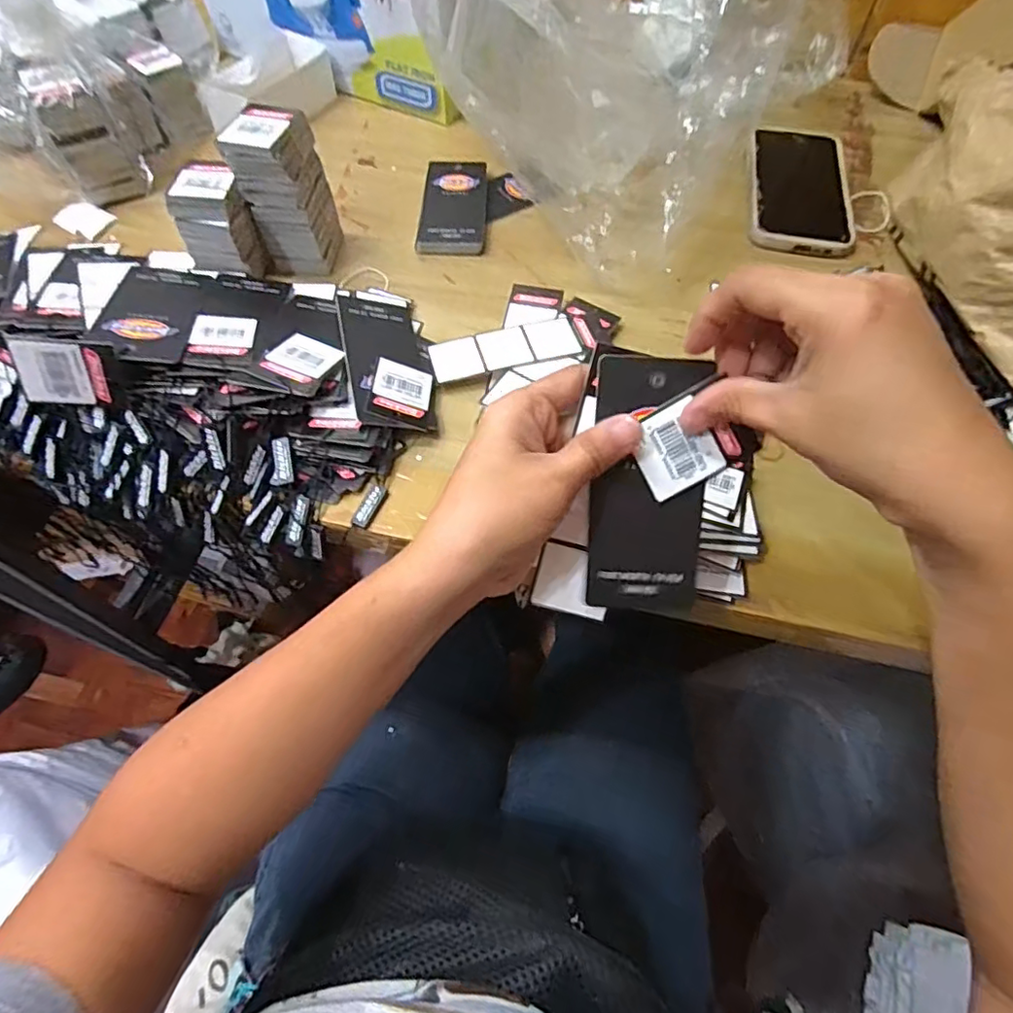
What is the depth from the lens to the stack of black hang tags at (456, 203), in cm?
47.3
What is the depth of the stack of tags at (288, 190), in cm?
40.9
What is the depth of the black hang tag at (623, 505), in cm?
25.4
